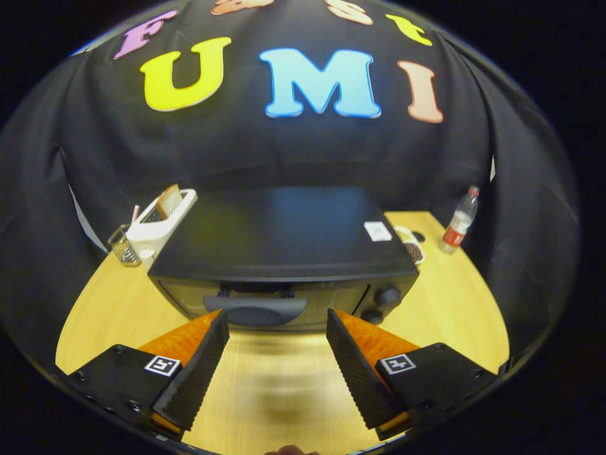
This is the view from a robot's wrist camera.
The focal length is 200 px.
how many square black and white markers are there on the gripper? two markers
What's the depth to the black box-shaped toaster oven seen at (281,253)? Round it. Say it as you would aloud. nine inches
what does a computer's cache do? it keeps frequently used data close at hand so the computer can get to it faster.
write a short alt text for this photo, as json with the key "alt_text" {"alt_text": "fisheye view of a gripper in front of a black oven on a wooden table, with colorful letters on a dark curtain behind it"}
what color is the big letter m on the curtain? light blue
